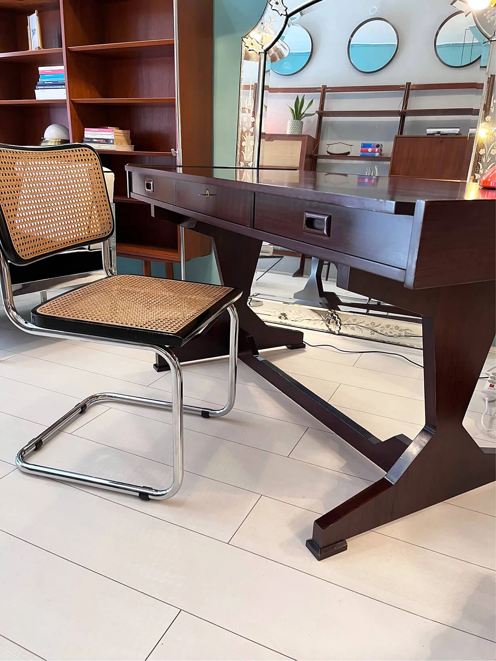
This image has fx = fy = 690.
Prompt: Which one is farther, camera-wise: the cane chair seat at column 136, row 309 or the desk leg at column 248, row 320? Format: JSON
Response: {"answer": "desk leg"}

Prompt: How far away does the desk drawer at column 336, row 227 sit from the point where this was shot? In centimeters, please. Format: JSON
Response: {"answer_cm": 153.9}

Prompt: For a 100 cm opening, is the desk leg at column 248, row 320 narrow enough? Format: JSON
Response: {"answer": true}

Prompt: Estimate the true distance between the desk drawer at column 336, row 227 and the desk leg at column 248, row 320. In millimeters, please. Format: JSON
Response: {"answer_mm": 1222}

